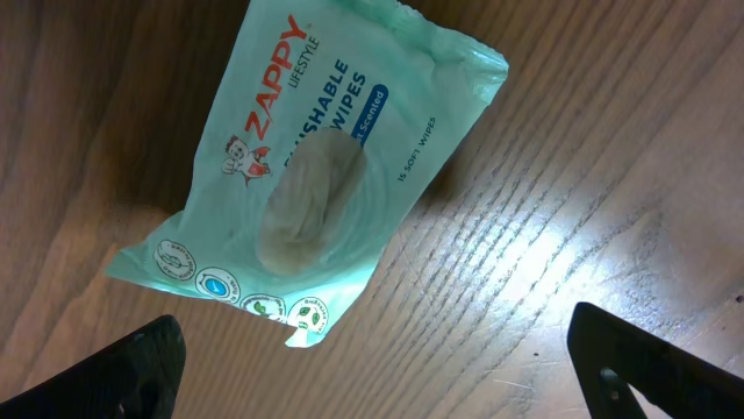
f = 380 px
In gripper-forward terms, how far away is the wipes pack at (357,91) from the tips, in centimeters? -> 3.8cm
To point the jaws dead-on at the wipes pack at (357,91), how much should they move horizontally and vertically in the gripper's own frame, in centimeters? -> left 0.3cm, up 5.7cm
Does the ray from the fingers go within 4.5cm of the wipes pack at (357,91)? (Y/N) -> N
